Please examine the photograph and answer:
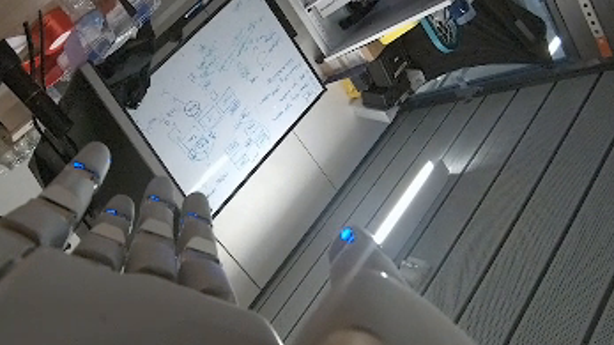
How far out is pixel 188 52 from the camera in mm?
2043

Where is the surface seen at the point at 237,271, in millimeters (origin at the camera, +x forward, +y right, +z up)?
(2488, -463, -595)

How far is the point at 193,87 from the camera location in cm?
206.4

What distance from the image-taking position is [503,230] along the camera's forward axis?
1.927 meters

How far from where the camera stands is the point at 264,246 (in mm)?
2593

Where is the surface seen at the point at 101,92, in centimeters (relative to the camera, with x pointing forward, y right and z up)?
(60.1, -34.2, 12.3)

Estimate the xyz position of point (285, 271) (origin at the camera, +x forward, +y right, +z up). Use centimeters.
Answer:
(259.4, -16.2, -60.6)

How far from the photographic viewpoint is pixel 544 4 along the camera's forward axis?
233.5 cm

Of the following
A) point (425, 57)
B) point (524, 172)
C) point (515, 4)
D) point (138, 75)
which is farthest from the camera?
point (425, 57)

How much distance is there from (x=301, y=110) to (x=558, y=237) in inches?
53.79

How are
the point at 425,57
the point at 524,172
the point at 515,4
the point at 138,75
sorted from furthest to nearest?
the point at 425,57 > the point at 515,4 > the point at 524,172 > the point at 138,75

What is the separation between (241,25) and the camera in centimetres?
222.0

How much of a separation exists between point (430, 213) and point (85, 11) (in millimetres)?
1953

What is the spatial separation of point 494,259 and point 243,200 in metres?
1.382

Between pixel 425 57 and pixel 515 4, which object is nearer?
pixel 515 4

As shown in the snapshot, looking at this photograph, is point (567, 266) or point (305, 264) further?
point (305, 264)

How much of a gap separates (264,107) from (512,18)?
4.575ft

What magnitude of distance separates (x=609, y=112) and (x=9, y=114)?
247.2cm

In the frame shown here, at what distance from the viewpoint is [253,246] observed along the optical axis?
2550 millimetres

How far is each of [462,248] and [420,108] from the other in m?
1.414

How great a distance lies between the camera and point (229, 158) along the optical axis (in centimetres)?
219.2

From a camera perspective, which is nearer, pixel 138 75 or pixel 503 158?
pixel 138 75

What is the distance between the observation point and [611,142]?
197.2 cm
